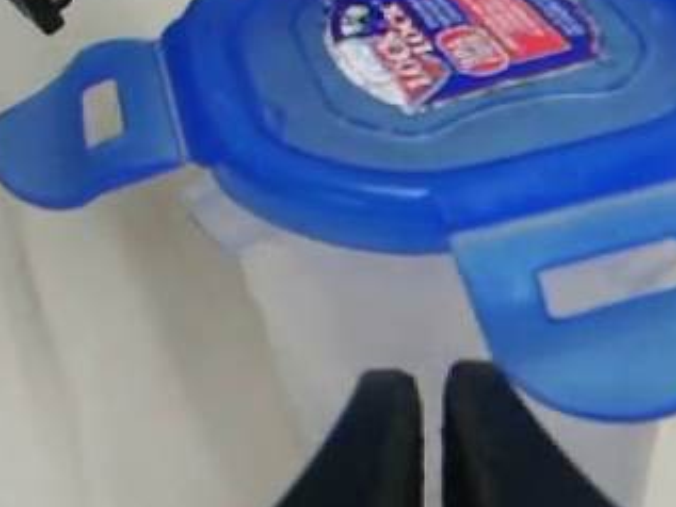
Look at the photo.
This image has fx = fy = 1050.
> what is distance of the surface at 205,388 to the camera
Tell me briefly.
Looks like 0.341 meters.
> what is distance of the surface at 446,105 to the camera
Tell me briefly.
Looks like 0.145 meters.
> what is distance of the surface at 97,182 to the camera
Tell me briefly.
Looks like 0.143 meters.
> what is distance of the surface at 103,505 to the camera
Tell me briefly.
Looks like 0.311 meters.
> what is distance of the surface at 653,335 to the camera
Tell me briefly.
Looks like 0.131 meters.
